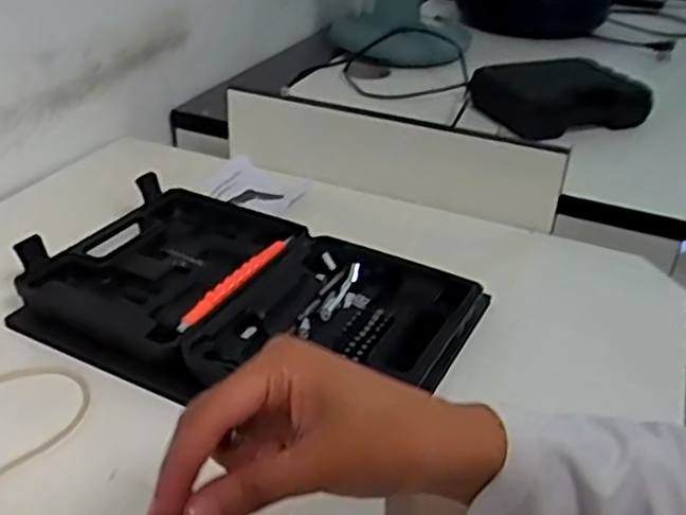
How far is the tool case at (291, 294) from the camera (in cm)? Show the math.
Endpoints: (18, 242), (439, 383)
Real size ≈ 37.5 cm
Size in pixels = √((439 − 18)² + (383 − 242)²) = 444 px
Focal length ≈ 730 px
Depth = focal length × real size / size in pixels = 730 × 37.5 / 444 = 61.7 cm
